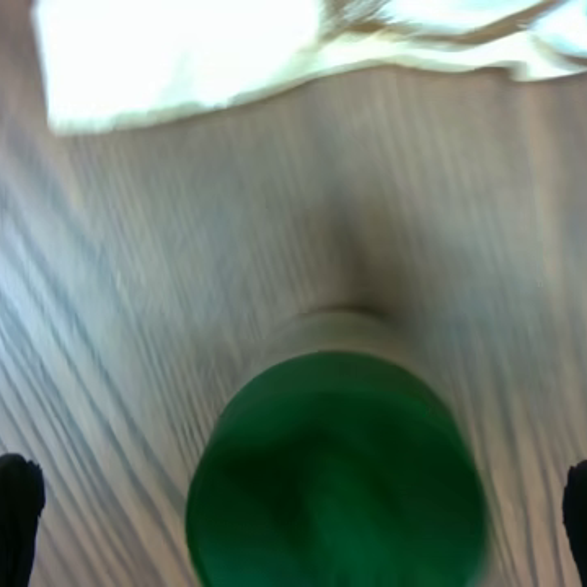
Along the approach direction, how far must the gripper still advance to reach the green-topped bottle at (333, 459)?
0.01 m
